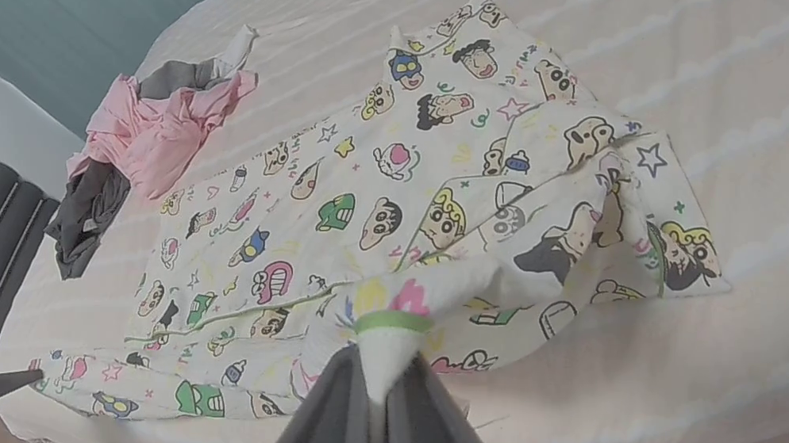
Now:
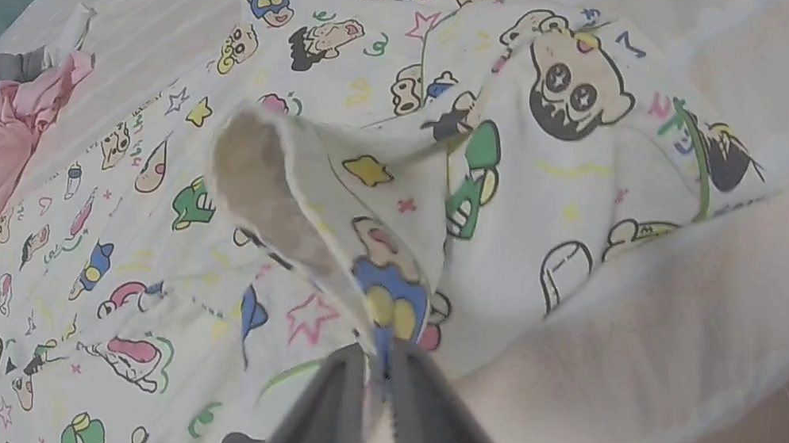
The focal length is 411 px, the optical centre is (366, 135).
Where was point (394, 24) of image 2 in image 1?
[495, 103]
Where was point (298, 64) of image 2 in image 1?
[422, 124]
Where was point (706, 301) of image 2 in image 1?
[654, 350]
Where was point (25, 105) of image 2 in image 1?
[199, 110]
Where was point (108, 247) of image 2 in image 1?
[264, 234]
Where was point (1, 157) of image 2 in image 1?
[176, 147]
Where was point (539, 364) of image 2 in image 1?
[533, 362]
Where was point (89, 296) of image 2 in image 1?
[246, 266]
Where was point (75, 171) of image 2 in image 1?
[240, 172]
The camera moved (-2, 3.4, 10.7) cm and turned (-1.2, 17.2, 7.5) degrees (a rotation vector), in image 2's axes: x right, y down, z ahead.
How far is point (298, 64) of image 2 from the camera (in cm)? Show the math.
Match in image 1: (422, 124)
Lens distortion: small
With the camera's turn undone = (422, 124) rotated by (1.2, -17.2, -7.5) degrees = (295, 116)
Shift in y = 116 − 64 = 52 px
Pixels from centre = 116 − 135 = -19 px
Depth = (focal length × move down − pixels from centre × move ahead) ÷ shift = (411 × 3.4 − (-19) × 10.7) ÷ 52 = (1397.4 − (-203.3)) ÷ 52 = 1600.7 ÷ 52 = 30.8 cm
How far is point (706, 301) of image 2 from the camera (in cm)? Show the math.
Match in image 1: (654, 350)
Lens distortion: too large to triangulate
Depth ≈ 12.9 cm
